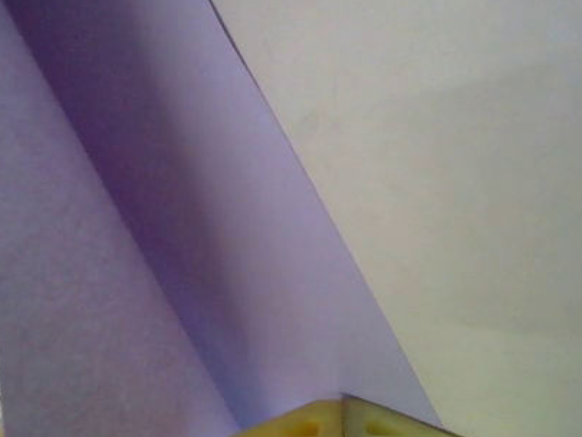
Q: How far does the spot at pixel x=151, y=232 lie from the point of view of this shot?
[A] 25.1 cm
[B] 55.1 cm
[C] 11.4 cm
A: [C]
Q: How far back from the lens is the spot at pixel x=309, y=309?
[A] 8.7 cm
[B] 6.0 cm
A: [A]
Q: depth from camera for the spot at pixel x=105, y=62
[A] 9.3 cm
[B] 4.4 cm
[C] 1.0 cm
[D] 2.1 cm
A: [A]
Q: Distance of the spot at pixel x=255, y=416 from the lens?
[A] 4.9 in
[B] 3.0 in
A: [A]
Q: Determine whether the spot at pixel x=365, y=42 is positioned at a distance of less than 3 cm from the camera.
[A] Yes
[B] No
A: [B]
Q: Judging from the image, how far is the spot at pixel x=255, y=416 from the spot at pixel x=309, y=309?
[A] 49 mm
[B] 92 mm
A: [A]
